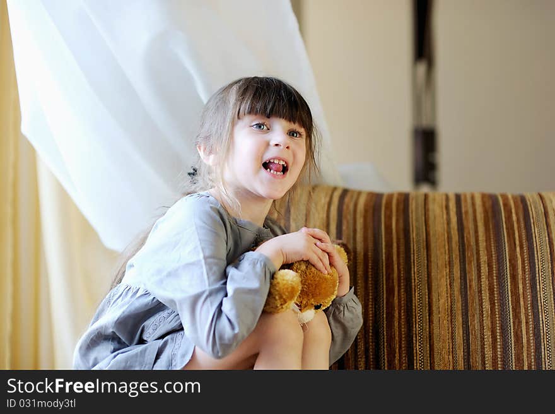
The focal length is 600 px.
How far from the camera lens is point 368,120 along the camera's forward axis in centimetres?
274

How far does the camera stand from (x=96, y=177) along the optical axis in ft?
3.39

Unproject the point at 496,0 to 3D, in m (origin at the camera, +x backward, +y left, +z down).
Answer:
(-2.75, -1.01, -0.94)

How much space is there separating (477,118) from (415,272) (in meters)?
1.90

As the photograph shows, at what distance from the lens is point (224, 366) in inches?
29.7

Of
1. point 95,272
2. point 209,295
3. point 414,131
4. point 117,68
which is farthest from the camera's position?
point 414,131

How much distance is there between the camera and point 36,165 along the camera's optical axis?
3.83ft

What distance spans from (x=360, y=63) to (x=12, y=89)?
1903mm

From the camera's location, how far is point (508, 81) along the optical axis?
2.71 meters

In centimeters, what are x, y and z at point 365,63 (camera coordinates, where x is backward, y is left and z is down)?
(-274, -40, -66)

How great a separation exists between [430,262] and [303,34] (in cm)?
185

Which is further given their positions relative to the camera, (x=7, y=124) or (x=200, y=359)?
(x=7, y=124)

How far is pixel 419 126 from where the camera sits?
251cm

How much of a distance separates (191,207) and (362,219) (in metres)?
0.38

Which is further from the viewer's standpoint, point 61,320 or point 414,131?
point 414,131

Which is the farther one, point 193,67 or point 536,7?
point 536,7

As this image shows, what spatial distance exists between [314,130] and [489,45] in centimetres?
201

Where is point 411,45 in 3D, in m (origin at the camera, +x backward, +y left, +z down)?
(-2.75, -0.62, -0.74)

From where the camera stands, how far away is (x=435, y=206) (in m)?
1.07

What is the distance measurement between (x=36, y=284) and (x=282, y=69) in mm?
636

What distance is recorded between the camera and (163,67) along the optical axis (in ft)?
3.43

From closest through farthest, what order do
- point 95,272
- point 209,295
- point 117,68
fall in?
point 209,295
point 117,68
point 95,272

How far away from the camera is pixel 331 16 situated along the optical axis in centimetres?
275
